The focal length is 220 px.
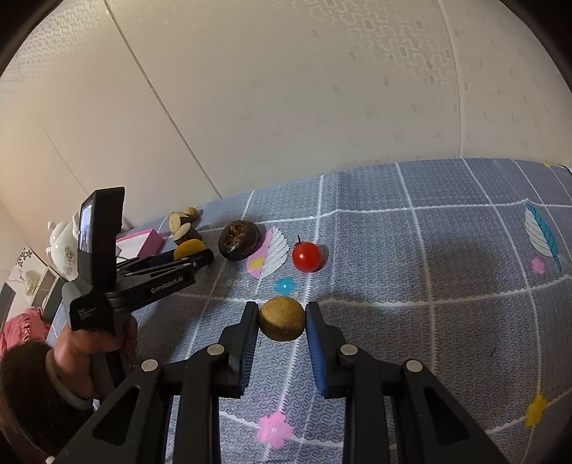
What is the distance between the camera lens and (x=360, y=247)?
194mm

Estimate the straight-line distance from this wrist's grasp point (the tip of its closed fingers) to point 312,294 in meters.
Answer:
0.060

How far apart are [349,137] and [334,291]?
19.7 cm

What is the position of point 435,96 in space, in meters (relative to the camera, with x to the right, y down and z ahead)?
(0.187, -0.185, 0.168)

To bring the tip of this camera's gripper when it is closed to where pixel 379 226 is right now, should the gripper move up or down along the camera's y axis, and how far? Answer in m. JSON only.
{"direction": "up", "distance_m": 0.059}

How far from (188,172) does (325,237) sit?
26.1 centimetres

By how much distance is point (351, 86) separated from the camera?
0.642ft

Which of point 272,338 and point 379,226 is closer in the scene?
point 272,338

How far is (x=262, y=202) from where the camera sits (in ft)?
0.982

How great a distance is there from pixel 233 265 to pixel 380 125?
248 mm

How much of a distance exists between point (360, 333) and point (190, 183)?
0.349m

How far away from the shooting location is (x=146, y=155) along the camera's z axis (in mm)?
314

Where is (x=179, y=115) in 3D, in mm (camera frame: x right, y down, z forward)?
(-150, -195, 254)

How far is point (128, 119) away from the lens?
25.5cm

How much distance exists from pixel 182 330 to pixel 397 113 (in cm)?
35.3

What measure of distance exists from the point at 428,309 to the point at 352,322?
0.060 m

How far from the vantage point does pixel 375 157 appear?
25.8 cm

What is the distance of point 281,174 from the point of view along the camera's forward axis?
12.29 inches

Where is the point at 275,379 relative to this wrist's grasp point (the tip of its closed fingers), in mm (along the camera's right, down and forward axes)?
(-6, 62, 15)

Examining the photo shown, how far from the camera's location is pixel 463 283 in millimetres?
131

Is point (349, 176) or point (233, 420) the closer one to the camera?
point (233, 420)

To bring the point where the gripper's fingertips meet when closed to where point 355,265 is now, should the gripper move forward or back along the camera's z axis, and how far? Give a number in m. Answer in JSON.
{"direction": "forward", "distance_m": 0.054}

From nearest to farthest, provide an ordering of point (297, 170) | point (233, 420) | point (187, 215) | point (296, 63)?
point (233, 420) → point (296, 63) → point (297, 170) → point (187, 215)

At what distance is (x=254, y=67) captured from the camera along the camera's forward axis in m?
0.194

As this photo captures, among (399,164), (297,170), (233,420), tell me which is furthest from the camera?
(297,170)

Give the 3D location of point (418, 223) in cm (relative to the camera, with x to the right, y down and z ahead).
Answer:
(13.3, -2.4, 18.4)

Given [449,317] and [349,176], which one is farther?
[349,176]
